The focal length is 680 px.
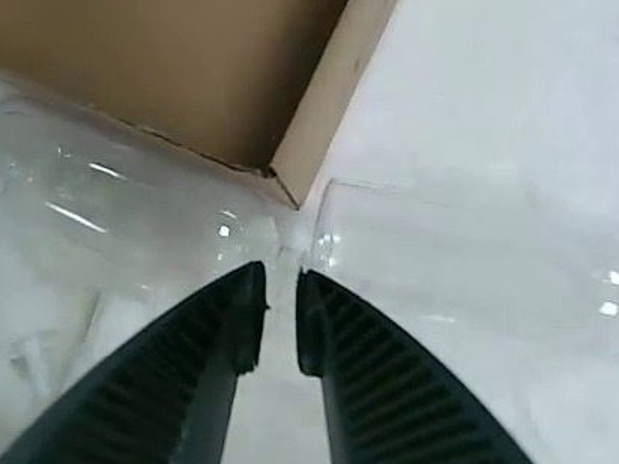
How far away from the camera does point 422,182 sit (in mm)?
236

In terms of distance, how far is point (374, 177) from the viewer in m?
0.238

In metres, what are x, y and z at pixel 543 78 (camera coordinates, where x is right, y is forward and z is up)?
(0.084, 0.241, 0.055)

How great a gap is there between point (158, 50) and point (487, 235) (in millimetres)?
141

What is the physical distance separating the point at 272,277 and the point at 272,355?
26mm

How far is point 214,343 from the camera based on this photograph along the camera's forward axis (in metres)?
0.116

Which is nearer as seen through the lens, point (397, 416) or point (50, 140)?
point (397, 416)

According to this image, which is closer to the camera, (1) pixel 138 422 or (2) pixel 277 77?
(1) pixel 138 422

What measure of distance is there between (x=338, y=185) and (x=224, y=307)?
0.392 ft

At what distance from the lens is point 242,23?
257mm

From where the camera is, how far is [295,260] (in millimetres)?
235

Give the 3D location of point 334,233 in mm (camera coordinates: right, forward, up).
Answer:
(9, 236, -1)

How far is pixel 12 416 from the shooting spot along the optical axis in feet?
0.763

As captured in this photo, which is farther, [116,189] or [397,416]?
[116,189]

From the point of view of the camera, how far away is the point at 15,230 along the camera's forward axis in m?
0.247

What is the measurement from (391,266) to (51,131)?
13.6 cm

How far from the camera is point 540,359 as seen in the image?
0.728ft

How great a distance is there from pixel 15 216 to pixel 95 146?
0.038 metres

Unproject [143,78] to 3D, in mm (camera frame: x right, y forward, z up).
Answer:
(-63, 257, 58)

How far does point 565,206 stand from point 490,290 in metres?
0.039

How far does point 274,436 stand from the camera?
22.5cm
